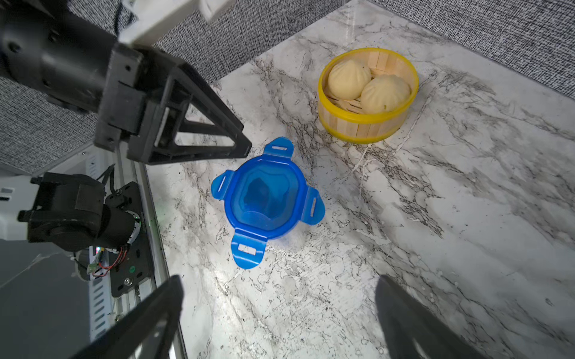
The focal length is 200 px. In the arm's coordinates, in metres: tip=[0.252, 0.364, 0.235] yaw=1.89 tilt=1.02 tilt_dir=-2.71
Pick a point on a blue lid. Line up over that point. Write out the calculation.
Blue lid: at (264, 199)
Spot straight below the gripper: (310, 298)
Gap right in the image ≈ -0.031 m
Gap up in the image ≈ 0.079 m
Image right, in the arm's axes = (cos(yaw), sin(yaw)) = (cos(1.89), sin(1.89)) = (-0.314, 0.949)
Image up, in the arm's axes = (-sin(yaw), cos(yaw)) = (-0.949, -0.314)
Move = gap right · image right + gap up · image up = -0.031 · (-0.314, 0.949) + 0.079 · (-0.949, -0.314) = (-0.065, -0.054) m
New position = tip + move = (0.252, 0.364) + (-0.065, -0.054) = (0.187, 0.310) m
Distance to move = √((-0.065)² + (-0.054)²) = 0.085 m
Lined up before the move (within 0.02 m)? 0.085 ≥ 0.02, so no
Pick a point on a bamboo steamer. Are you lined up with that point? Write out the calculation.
Bamboo steamer: at (364, 129)
Spot straight below the gripper: (310, 298)
Gap right in the image ≈ 0.109 m
Gap up in the image ≈ 0.229 m
Image right, in the arm's axes = (cos(yaw), sin(yaw)) = (cos(1.89), sin(1.89)) = (-0.314, 0.949)
Image up, in the arm's axes = (-sin(yaw), cos(yaw)) = (-0.949, -0.314)
Move = gap right · image right + gap up · image up = 0.109 · (-0.314, 0.949) + 0.229 · (-0.949, -0.314) = (-0.252, 0.032) m
New position = tip + move = (0.252, 0.364) + (-0.252, 0.032) = (0.000, 0.396) m
Distance to move = √((-0.252)² + 0.032²) = 0.254 m
Lined up (within 0.02 m)? 0.254 ≥ 0.02, so no
